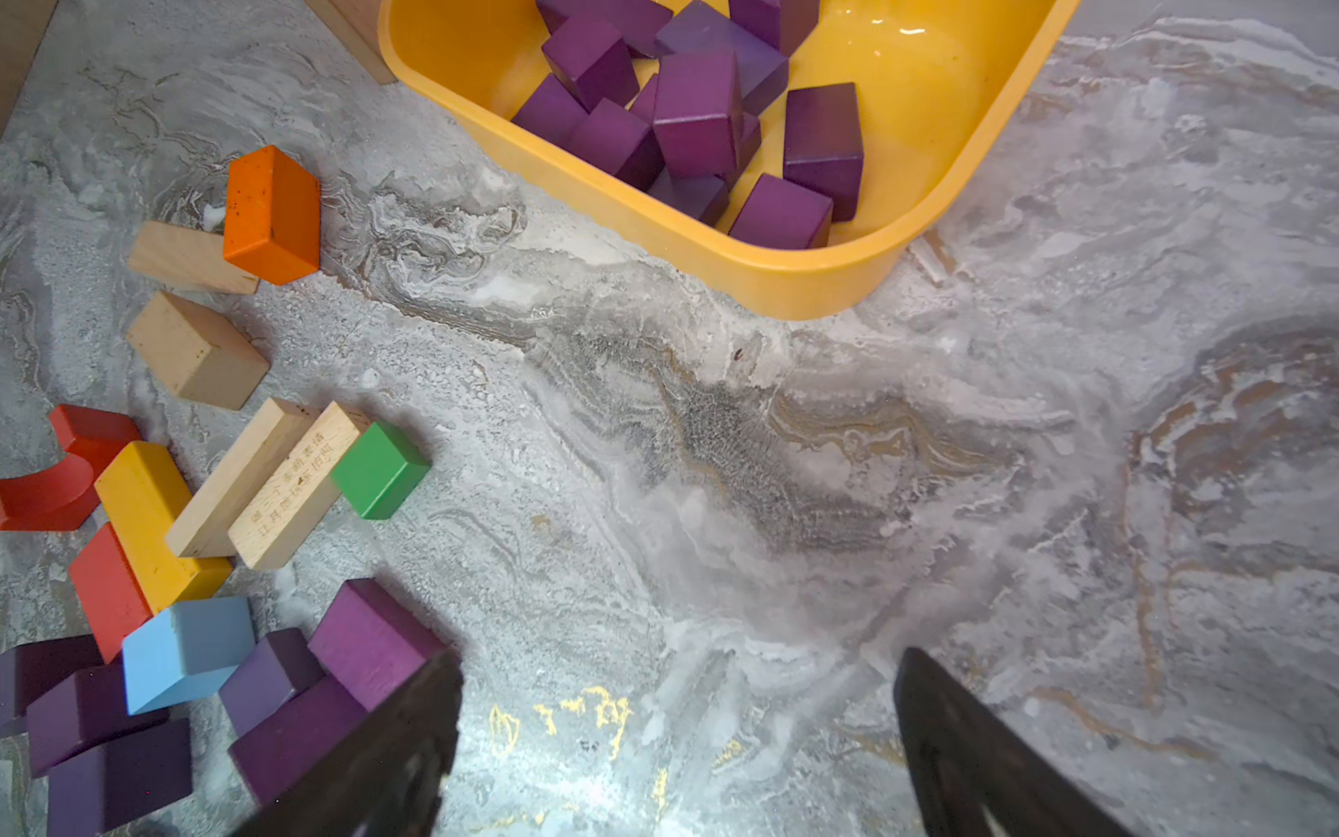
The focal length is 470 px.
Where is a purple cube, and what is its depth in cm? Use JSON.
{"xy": [825, 146], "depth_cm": 18.2}
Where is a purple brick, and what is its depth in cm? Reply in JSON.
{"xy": [276, 672], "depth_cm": 19.6}
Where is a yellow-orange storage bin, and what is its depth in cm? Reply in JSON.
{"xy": [941, 62], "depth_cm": 20.0}
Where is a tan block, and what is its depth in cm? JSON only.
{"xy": [197, 353], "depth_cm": 22.9}
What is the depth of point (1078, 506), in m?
0.159
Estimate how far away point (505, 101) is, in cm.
25.1
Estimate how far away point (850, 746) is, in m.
0.158
